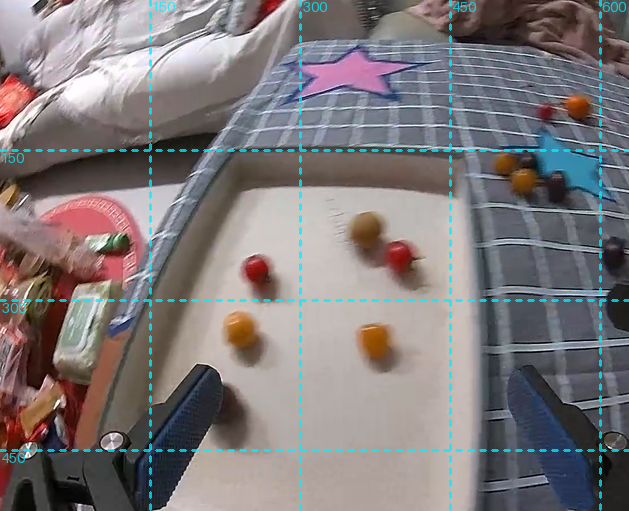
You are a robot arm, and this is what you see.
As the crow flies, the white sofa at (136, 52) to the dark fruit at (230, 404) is 68.0 in.
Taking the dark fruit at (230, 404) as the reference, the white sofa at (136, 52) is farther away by 43.3 in.
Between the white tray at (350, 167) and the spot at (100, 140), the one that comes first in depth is the white tray at (350, 167).
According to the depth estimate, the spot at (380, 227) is 9.3 in from the camera.
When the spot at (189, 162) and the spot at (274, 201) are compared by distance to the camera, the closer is the spot at (274, 201).
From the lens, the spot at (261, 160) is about 12.2 in away.
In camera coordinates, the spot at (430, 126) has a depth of 13.7 in.
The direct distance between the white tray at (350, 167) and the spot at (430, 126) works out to 5.0 in.
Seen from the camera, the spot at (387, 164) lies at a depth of 11.1 in.
